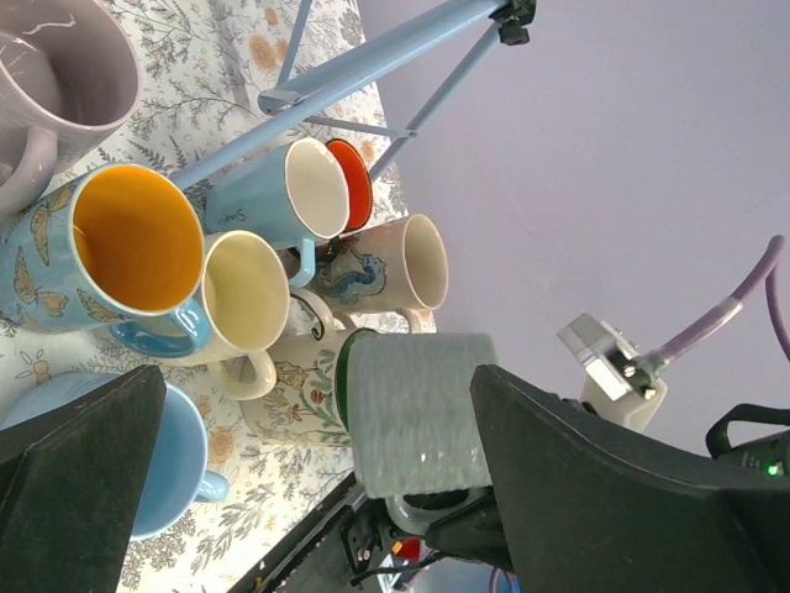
which is further from the gripper's fingertips, the blue-handled mug at 77,258 or the beige mug at 30,64? pick one.
(A) the blue-handled mug
(B) the beige mug
=> (B)
To get to the light blue mug at 277,198, does the floral mug at 298,416 need to travel up or down in the frame?
(A) up
(B) down
=> (A)
Which direction, right or left, takes the gripper closer to the floral mug at 298,416?
(A) right
(B) left
=> (B)
quick one: does the light blue mug at 277,198 move right or left to get to the beige mug at 30,64?
(A) right
(B) left
=> (B)
